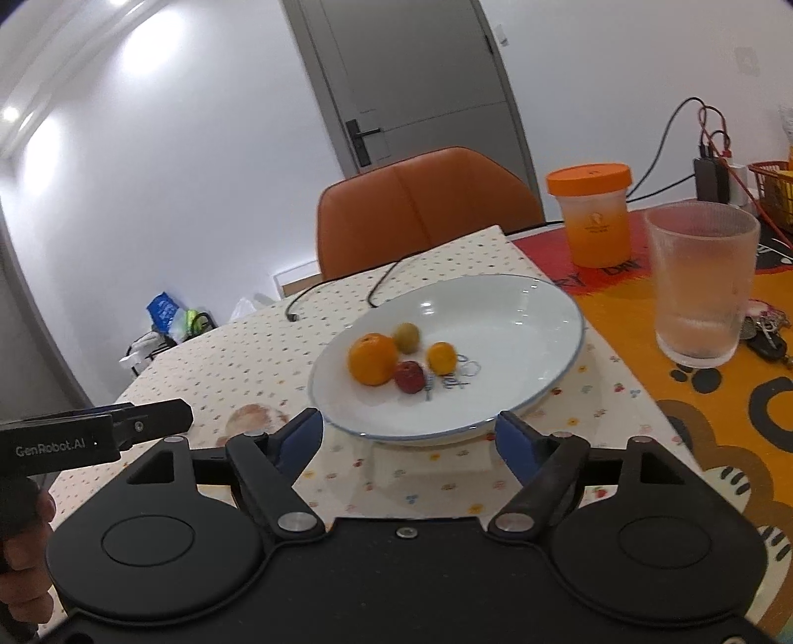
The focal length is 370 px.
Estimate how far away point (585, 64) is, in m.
0.789
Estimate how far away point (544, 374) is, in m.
0.227
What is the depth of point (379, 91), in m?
1.423
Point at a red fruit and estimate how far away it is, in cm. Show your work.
Position in the image: (409, 374)
Opposite edges: (405, 361), (413, 393)
Apparent size = sqrt((413 - 405)^2 + (393 - 361)^2) = 33 px
True size: about 2.4 cm
Depth = focal length * true size / apparent size = 370 * 2.4 / 33 = 26.9 cm
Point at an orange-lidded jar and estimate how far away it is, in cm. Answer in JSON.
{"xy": [590, 193], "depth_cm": 32.2}
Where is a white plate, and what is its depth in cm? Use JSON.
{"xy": [519, 332], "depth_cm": 28.9}
